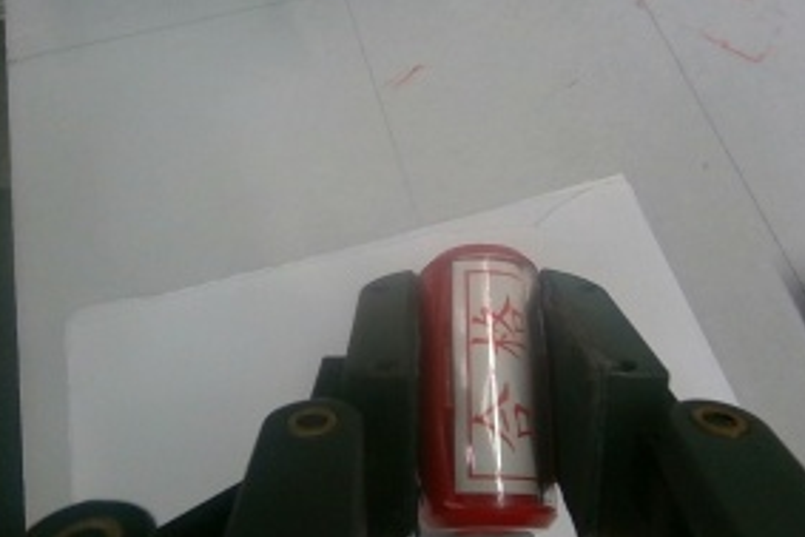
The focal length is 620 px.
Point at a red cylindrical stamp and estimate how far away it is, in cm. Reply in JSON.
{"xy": [484, 450], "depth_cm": 8.2}
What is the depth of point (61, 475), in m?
0.142
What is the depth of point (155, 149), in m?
0.176
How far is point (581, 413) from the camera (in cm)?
7.7
